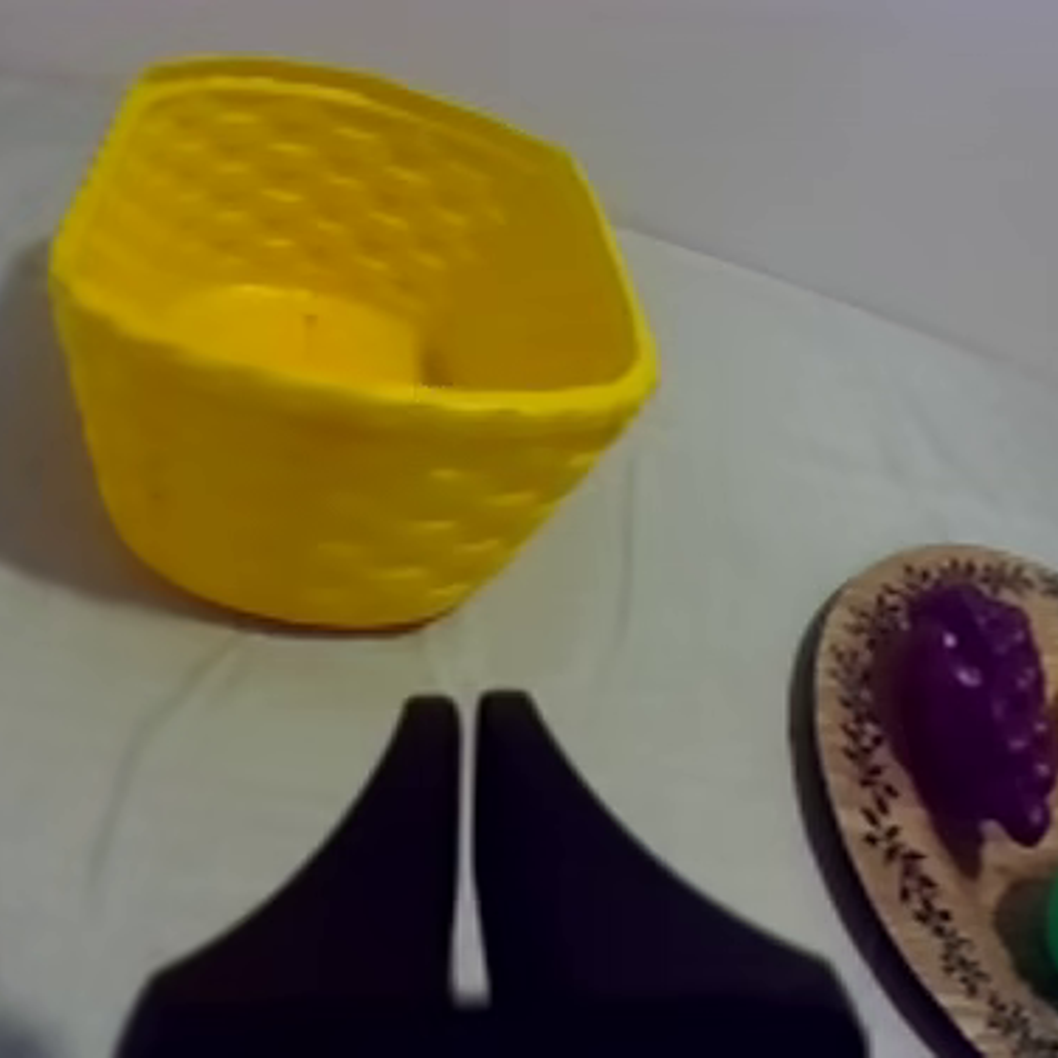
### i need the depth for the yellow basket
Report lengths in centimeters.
50.2 cm

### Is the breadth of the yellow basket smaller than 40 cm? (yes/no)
yes

